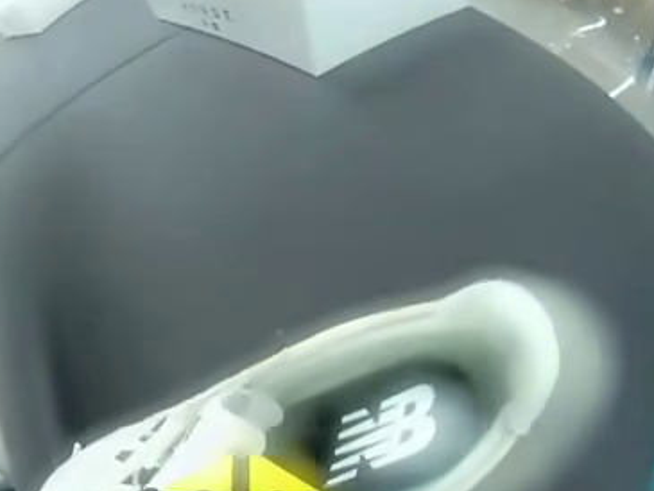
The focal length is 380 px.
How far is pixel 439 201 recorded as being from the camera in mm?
261

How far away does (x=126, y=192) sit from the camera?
295 millimetres

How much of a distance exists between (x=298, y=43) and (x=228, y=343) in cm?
27.7

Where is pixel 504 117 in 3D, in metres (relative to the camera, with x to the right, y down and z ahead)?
(0.164, -0.120, 0.305)

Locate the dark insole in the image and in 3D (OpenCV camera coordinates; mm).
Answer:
(402, 429), at (37, 80, 154)

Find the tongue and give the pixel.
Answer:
(237,413)

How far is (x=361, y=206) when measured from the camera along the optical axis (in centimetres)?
26.3

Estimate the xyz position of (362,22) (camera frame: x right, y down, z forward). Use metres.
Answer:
(0.047, -0.223, 0.331)

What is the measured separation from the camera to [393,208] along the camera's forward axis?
260mm

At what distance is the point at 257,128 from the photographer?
0.314 meters

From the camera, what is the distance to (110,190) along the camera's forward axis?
300mm

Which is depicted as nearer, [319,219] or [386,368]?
[386,368]

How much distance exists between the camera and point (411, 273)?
0.235 m

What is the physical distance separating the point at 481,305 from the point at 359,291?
112 mm

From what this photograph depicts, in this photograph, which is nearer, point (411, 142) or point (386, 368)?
point (386, 368)

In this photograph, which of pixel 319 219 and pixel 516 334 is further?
pixel 319 219

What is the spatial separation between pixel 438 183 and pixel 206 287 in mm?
180

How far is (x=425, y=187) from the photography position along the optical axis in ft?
0.879

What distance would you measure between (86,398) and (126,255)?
0.114 metres
